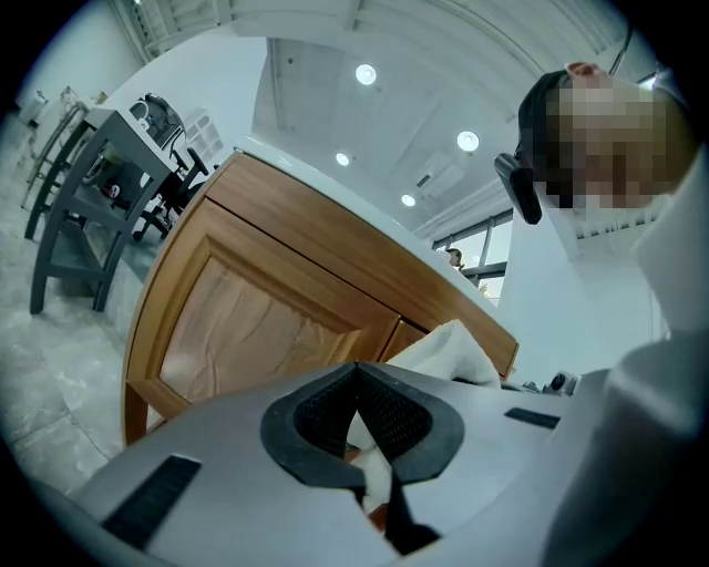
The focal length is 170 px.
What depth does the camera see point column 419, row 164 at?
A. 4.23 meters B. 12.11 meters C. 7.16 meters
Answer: A.
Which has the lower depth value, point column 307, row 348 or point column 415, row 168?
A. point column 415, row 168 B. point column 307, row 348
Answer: B.
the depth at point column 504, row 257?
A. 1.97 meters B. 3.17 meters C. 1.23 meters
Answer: B.
